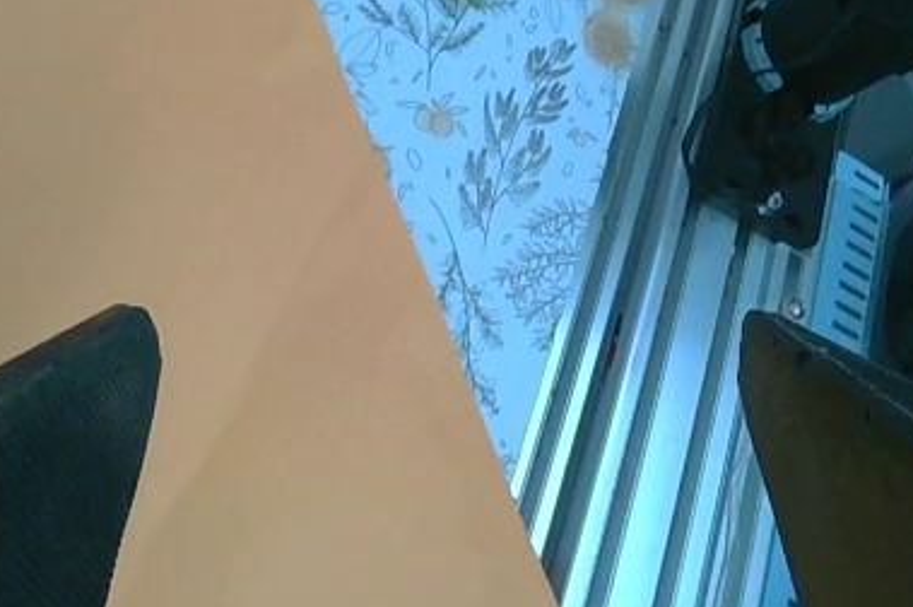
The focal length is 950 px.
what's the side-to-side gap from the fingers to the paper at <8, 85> 15.3cm to the left
